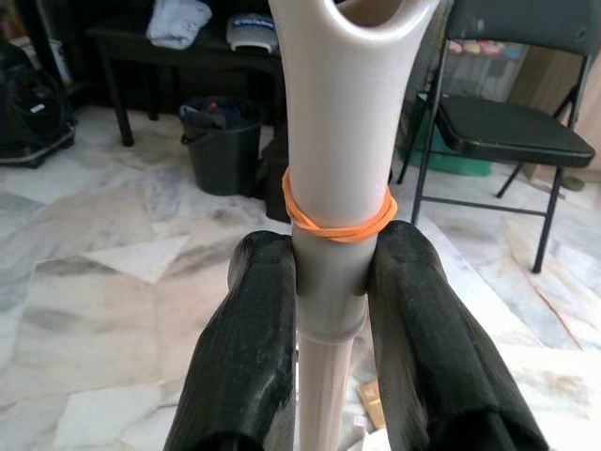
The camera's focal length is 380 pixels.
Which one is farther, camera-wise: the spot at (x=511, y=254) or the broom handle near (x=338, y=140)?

The spot at (x=511, y=254), by depth.

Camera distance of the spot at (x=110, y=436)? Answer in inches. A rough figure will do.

Approximately 29 in.

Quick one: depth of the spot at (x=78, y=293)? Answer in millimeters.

960 mm or so.

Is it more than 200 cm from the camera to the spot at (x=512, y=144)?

Nope.

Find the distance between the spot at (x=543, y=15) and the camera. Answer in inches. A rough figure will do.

Depth: 42 in.

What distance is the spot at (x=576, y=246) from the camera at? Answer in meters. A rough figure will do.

1.27 m, roughly.

